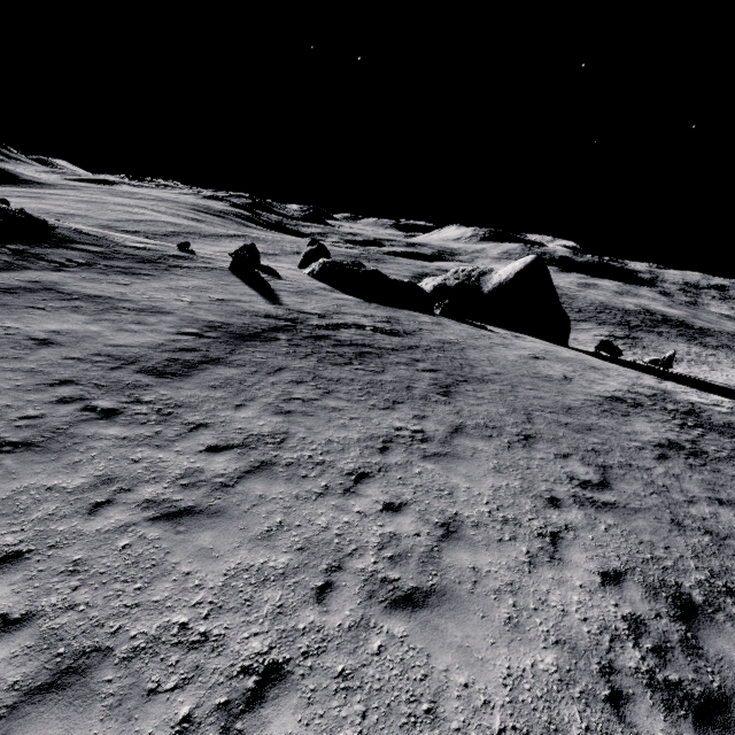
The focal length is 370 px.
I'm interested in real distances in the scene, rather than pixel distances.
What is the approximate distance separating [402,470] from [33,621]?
6.48 meters

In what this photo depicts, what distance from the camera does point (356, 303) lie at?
2303cm

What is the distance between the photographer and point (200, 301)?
17.7 metres

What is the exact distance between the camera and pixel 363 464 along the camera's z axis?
862 centimetres

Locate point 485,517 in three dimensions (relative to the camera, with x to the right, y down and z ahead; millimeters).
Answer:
(2449, 3118, 7645)

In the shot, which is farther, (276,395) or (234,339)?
(234,339)

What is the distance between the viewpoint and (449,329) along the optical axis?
21562 millimetres

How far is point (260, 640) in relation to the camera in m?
4.79

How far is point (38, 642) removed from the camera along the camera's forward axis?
4.36 metres

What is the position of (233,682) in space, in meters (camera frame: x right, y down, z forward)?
(-1.57, 3.70, 4.32)

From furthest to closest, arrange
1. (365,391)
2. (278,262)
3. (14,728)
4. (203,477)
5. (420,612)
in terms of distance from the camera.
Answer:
(278,262) → (365,391) → (203,477) → (420,612) → (14,728)

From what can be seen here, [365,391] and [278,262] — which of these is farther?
[278,262]

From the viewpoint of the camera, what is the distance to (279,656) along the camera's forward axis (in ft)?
15.3

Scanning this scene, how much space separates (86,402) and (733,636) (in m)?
13.7

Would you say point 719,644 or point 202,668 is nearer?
point 202,668

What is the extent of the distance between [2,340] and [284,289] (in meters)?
13.4

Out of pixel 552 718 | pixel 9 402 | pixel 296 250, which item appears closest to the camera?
pixel 552 718

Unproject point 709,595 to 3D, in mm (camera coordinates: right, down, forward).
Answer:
(6250, 4170, 6723)

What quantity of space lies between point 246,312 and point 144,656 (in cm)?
1466

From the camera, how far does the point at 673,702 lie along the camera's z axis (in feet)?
16.1

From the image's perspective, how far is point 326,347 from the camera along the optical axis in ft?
50.1

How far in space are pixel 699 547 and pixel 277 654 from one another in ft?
29.2

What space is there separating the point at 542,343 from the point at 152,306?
22.6 meters
